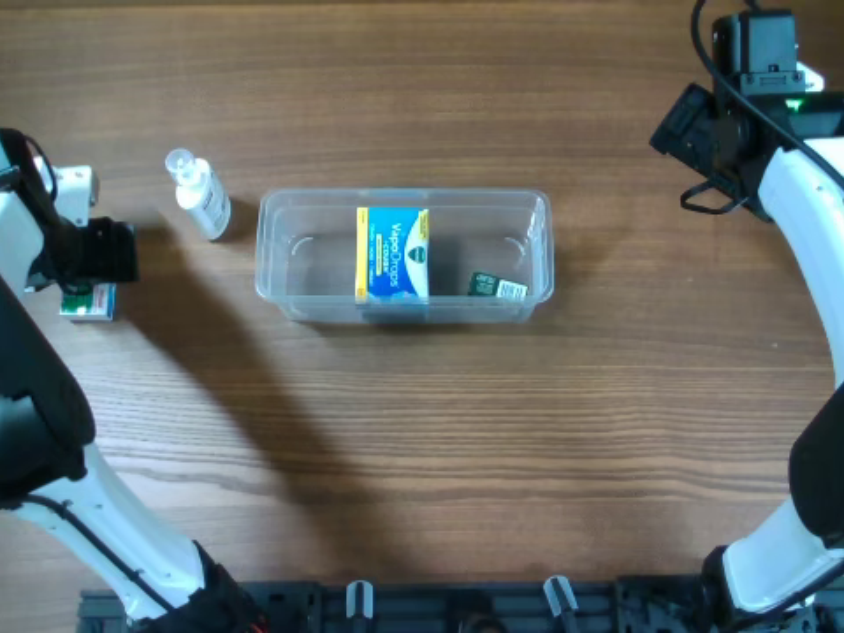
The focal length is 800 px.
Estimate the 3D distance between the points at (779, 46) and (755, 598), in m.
0.434
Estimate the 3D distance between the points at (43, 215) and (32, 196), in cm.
1.9
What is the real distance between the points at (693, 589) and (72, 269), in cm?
67.9
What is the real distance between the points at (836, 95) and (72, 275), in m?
0.719
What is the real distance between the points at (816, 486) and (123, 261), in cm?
70.4
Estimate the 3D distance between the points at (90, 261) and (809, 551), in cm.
71.7
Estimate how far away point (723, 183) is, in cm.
74.5
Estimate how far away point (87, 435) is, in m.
0.525
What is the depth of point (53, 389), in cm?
50.3
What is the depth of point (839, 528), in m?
0.472
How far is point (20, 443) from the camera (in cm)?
49.9
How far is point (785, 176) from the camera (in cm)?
54.3
